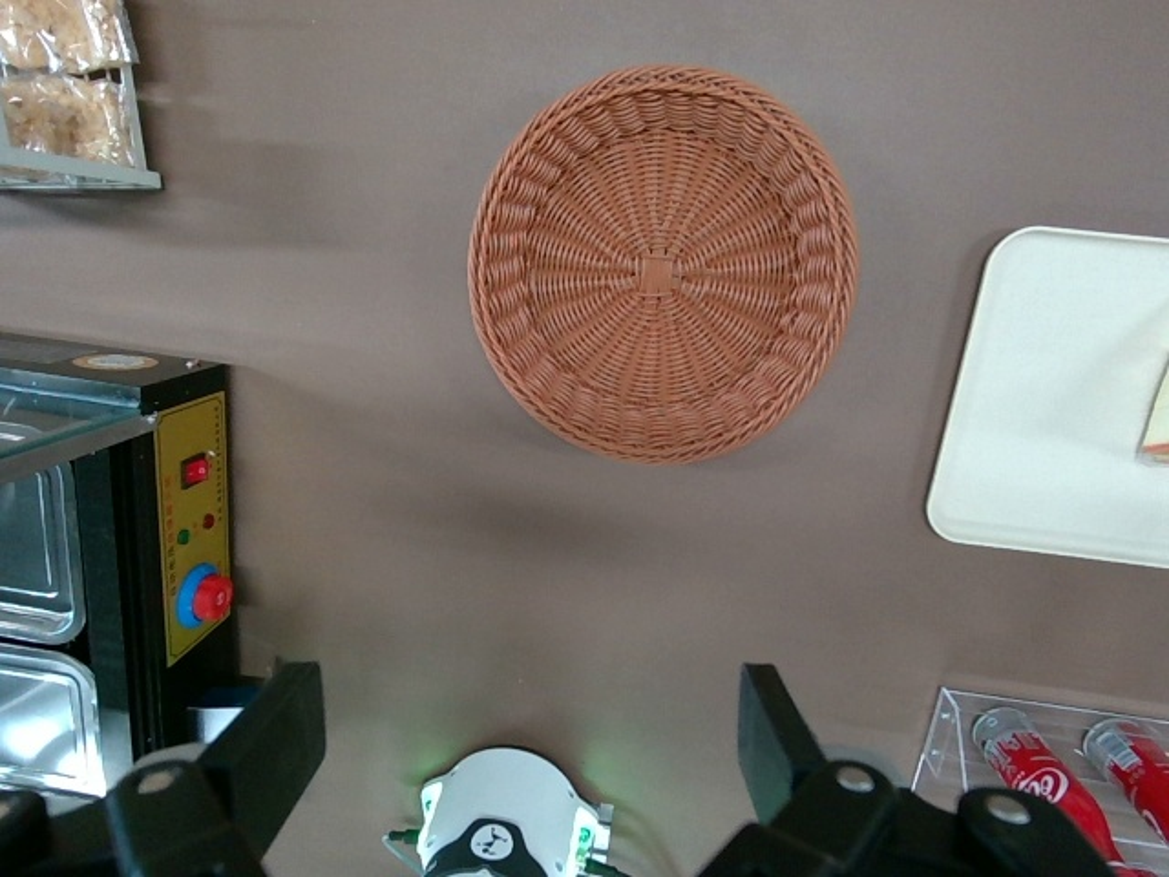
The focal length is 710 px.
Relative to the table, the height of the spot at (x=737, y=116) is 4.6 cm.
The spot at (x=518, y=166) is 5.2 cm above the table.
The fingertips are 46.8 cm off the table.
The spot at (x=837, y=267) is 5.4 cm above the table.
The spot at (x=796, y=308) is 2.4 cm above the table.
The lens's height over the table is 60.9 cm.
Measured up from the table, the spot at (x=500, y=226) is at 4.5 cm.
